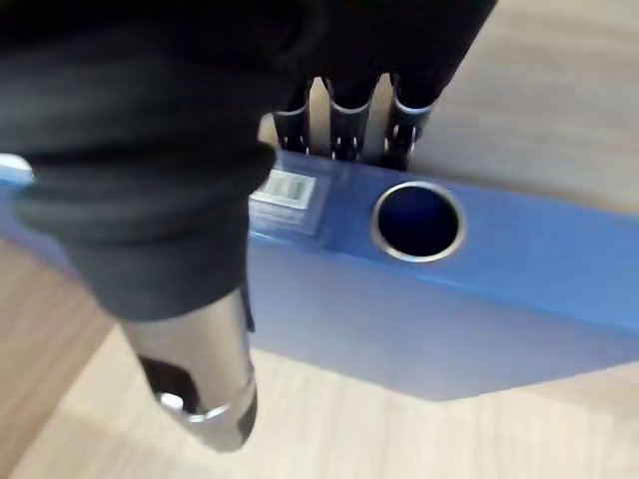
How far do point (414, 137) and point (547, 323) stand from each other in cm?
7.1

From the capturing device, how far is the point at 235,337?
0.069m

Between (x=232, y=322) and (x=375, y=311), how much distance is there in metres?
0.060

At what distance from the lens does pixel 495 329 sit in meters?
0.094

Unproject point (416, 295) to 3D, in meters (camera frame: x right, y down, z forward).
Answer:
(0.033, 0.013, 0.091)

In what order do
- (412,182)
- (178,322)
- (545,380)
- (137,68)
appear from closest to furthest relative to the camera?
(137,68) < (178,322) < (412,182) < (545,380)

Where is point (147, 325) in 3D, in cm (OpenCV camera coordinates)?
(-3.2, 1.5, 6.0)

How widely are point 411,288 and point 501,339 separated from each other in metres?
0.039

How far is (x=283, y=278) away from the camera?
109mm

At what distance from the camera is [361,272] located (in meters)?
0.089

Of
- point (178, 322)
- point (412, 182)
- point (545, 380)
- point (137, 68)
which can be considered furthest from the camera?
point (545, 380)

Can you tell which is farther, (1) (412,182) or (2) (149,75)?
(1) (412,182)

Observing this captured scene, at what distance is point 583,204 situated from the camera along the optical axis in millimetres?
117

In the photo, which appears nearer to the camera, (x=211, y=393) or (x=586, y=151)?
(x=211, y=393)

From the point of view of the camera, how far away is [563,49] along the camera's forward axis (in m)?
0.084

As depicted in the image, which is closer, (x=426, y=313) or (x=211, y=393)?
(x=211, y=393)

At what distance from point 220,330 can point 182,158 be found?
1.44 inches

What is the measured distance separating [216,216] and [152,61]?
0.023m

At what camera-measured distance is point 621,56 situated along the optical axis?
8.1 cm

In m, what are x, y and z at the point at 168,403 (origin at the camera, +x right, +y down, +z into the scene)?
(-0.034, 0.037, 0.073)

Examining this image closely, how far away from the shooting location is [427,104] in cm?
9.4

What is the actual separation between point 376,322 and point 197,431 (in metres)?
0.072

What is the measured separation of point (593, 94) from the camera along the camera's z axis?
0.091 meters
